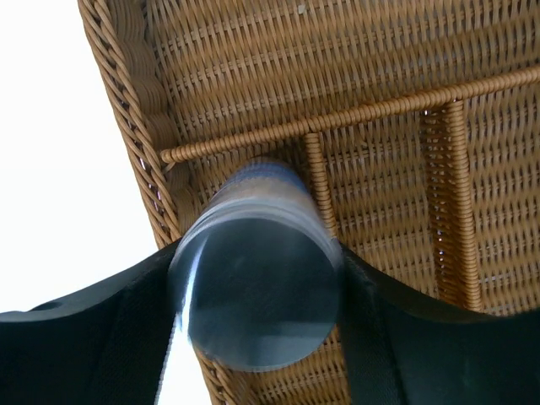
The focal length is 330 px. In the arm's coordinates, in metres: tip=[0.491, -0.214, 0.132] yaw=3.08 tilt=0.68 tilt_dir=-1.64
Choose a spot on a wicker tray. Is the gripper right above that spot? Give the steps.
Wicker tray: pixel (398, 105)
Going straight down, the gripper lands at: (256, 242)
Gap right in the image ≈ 0.076 m
Gap up in the image ≈ 0.065 m
Image right, in the arm's axes = (cos(yaw), sin(yaw)) = (cos(3.08), sin(3.08)) = (-0.998, 0.062)
Image up, in the arm's axes = (-sin(yaw), cos(yaw)) = (-0.062, -0.998)
Move = gap right × image right + gap up × image up = 0.076 × (-0.998, 0.062) + 0.065 × (-0.062, -0.998) = (-0.080, -0.060) m
New position = tip + move = (0.491, -0.214) + (-0.080, -0.060) = (0.411, -0.274) m
Length of the move = √((-0.080)² + (-0.060)²) = 0.100 m
Lined up (within 0.02 m)? 0.100 ≥ 0.02, so no
